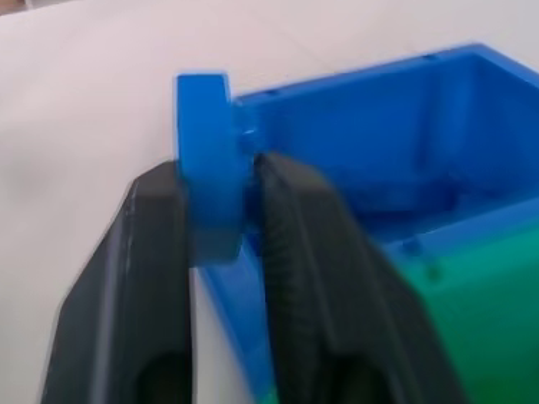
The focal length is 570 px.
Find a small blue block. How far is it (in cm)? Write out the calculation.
Location: (210, 164)
Endpoints: (200, 74), (228, 261)
Size in the image = sqrt((228 - 200)**2 + (261 - 74)**2) = 189 px
Actual size ~ 3.4 cm
Distance = focal length * actual size / size in the image = 570 * 3.4 / 189 = 10.3 cm
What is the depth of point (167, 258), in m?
0.069
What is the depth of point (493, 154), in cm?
28.0
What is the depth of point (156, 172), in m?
0.091
